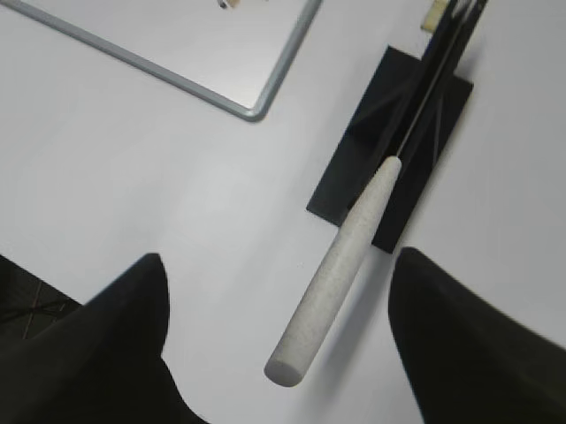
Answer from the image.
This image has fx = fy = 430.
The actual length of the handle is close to 5.1 in.
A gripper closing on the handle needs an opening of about 0.7 in.
